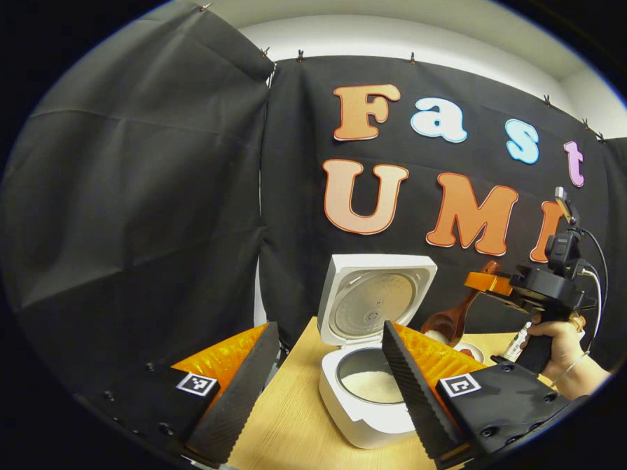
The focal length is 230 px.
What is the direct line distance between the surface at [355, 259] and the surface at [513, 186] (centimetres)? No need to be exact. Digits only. 79
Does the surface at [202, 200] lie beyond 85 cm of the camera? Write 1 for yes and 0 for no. 0
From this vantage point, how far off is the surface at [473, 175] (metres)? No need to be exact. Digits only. 0.64
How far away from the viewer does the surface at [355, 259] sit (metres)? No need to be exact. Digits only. 0.33
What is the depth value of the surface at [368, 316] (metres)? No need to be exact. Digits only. 0.39
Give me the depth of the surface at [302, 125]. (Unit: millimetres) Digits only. 791
